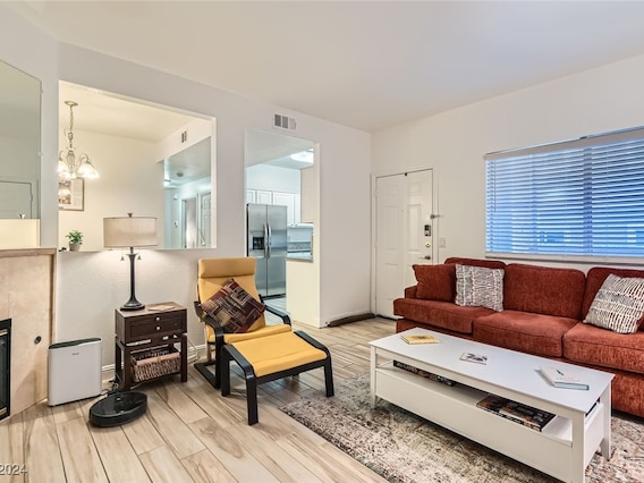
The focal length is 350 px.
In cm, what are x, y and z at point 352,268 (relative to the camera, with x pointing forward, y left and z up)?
(502, -43, -38)

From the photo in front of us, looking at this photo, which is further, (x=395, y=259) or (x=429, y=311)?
(x=395, y=259)

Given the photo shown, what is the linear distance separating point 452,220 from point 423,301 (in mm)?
1208

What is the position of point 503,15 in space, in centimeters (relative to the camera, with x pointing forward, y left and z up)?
(242, -127, 157)

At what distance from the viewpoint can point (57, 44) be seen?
8.97 ft

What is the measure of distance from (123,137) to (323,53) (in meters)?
4.03

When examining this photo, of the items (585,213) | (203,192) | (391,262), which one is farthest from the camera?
(203,192)

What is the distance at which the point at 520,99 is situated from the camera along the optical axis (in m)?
3.68

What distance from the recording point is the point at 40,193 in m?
2.63

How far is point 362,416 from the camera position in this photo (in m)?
2.35

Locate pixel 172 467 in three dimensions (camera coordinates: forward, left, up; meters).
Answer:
(1.85, 0.78, -1.19)

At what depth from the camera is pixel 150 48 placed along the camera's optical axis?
112 inches

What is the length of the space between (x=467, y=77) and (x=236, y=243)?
9.40 feet

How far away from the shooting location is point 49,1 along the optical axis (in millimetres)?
2296

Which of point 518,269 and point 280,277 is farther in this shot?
point 280,277

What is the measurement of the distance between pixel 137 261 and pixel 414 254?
10.7 feet

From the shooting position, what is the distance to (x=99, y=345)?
103 inches

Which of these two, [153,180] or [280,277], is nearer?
[153,180]

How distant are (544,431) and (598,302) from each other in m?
1.53

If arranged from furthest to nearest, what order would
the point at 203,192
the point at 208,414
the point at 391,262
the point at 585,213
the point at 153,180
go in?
the point at 203,192
the point at 153,180
the point at 391,262
the point at 585,213
the point at 208,414

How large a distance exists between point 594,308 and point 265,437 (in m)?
2.61

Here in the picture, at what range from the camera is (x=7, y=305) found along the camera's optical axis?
92.6 inches

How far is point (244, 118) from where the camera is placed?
384 centimetres
